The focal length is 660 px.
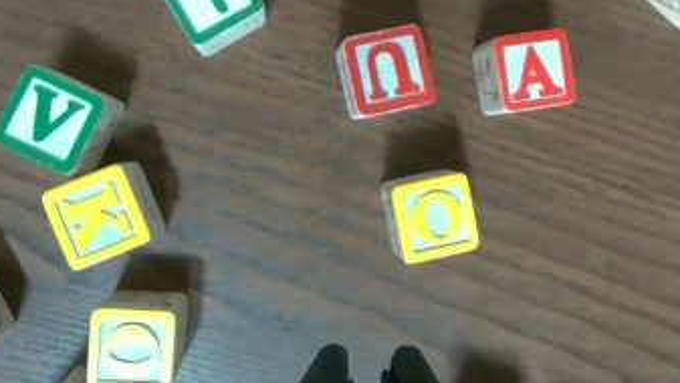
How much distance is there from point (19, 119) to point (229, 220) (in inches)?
3.38

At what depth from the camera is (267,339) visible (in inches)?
10.83

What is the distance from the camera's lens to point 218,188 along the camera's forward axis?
0.883 feet

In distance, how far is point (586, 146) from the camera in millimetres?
281

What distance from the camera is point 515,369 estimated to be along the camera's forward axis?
0.937 feet

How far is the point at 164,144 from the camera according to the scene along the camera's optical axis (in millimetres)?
266

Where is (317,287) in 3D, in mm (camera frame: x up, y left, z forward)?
(-39, 9, 275)

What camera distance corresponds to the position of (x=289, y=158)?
27.1 centimetres

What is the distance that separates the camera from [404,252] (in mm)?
247

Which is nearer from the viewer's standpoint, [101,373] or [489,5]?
[101,373]

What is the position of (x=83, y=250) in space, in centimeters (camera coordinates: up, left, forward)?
(-2.1, 9.1, 23.7)

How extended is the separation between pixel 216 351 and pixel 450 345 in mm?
98

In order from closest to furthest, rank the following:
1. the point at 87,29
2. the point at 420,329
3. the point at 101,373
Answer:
the point at 101,373 < the point at 87,29 < the point at 420,329

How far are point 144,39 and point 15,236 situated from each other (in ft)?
0.305

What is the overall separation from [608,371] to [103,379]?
8.21 inches

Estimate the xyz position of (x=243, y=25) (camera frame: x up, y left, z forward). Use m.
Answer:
(0.062, 0.036, 0.242)

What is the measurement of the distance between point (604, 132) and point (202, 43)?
173 mm

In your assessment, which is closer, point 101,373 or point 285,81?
point 101,373

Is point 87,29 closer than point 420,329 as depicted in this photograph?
Yes

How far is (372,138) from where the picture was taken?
0.895 feet

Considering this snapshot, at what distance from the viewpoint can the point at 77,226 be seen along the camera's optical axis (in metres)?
0.236

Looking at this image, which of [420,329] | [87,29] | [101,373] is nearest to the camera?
[101,373]

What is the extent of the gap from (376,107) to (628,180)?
12.4 centimetres
